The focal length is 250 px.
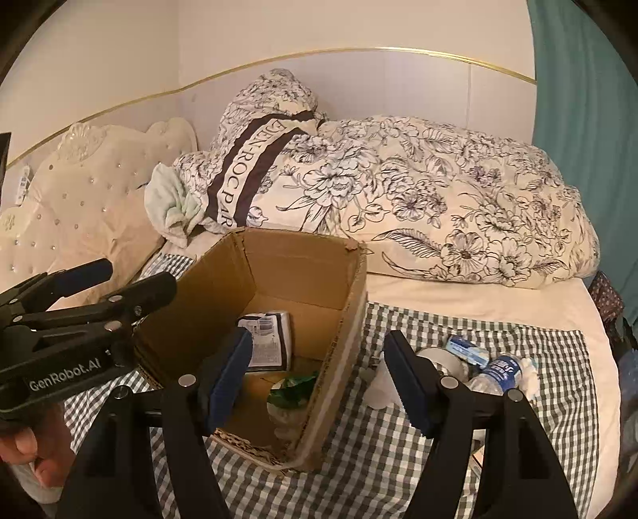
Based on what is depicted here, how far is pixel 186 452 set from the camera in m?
0.048

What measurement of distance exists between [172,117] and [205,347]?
5.417 feet

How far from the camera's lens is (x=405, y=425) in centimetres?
26.3

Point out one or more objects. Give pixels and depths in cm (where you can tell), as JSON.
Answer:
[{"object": "bottle", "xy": [499, 370], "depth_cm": 24.6}, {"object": "blue tube", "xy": [467, 349], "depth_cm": 29.6}, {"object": "tape roll", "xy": [433, 354]}]

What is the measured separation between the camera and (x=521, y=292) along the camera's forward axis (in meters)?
0.408

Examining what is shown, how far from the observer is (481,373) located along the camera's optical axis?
263 mm

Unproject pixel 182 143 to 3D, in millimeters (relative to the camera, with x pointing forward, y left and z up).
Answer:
(1294, 897, 822)

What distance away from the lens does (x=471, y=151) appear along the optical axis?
0.519m

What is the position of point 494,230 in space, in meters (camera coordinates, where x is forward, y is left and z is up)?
(0.402, -0.354, 0.075)

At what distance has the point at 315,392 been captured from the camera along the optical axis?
177 millimetres

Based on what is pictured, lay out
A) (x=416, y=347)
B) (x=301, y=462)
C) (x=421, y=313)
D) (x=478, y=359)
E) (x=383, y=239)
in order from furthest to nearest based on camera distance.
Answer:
(x=383, y=239) > (x=421, y=313) > (x=416, y=347) > (x=478, y=359) > (x=301, y=462)

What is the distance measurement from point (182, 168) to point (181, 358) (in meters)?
0.531

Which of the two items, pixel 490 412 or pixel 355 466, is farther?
pixel 355 466

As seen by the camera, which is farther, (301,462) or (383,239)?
(383,239)

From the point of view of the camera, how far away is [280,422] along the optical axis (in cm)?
24.9

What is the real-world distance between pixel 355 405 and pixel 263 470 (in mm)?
153

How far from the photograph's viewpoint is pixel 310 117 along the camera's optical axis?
700mm

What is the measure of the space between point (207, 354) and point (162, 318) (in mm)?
118
